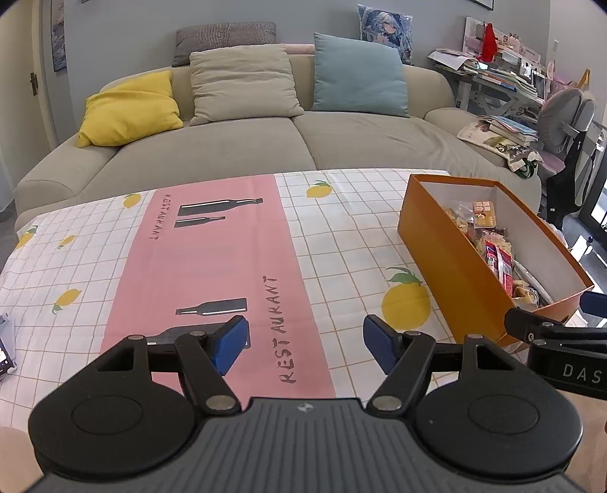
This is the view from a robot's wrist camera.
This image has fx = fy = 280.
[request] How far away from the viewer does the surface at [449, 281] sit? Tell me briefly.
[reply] I'd say 32.8 cm.
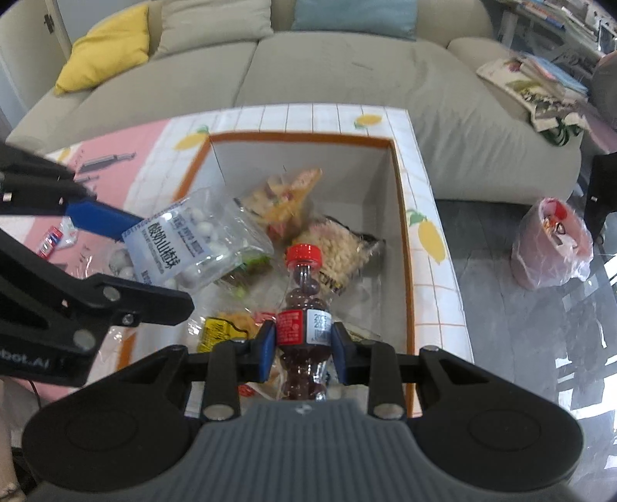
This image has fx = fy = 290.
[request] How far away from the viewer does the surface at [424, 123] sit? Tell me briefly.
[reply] I'd say 54.3 cm.
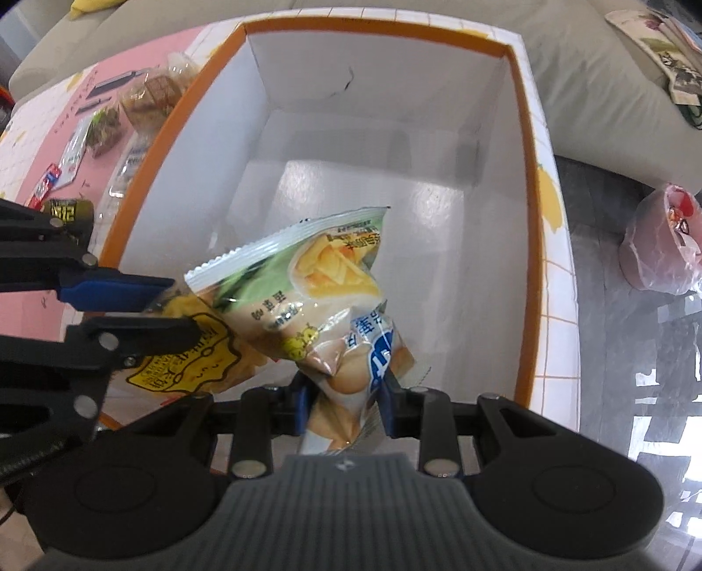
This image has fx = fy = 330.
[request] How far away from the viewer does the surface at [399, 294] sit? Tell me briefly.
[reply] I'd say 23.2 cm.
